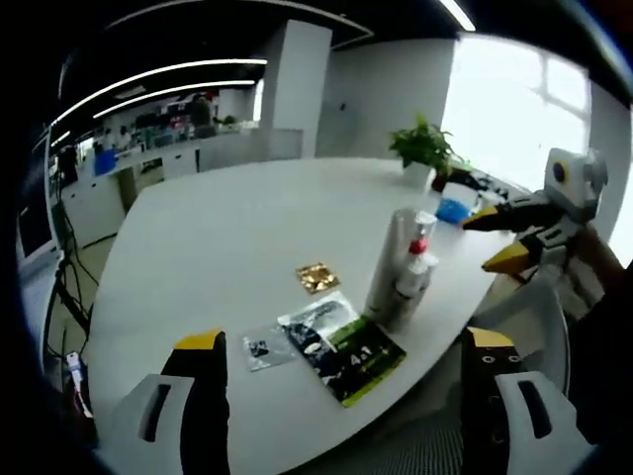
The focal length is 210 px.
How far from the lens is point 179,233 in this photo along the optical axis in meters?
0.43

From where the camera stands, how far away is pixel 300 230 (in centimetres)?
50.8

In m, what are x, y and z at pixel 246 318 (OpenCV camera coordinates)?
(-0.136, 0.112, 0.282)

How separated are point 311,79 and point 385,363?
9.940ft

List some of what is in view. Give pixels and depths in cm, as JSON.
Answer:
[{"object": "dark green packet", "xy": [340, 346], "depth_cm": 26.2}]

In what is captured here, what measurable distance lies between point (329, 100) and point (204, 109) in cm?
225.5

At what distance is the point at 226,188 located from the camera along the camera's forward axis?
0.70m

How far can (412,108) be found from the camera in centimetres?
207.9

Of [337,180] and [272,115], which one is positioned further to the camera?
[272,115]

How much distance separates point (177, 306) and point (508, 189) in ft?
6.01

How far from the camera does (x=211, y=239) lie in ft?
1.40

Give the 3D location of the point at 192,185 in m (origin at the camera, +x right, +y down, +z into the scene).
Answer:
(-0.617, -0.248, 0.714)

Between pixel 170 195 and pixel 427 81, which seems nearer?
pixel 170 195

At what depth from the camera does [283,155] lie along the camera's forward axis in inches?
75.09

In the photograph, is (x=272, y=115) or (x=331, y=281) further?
(x=272, y=115)

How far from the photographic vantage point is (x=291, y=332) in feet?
0.89

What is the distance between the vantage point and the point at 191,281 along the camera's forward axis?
0.32 meters

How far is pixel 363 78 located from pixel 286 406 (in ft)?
11.06
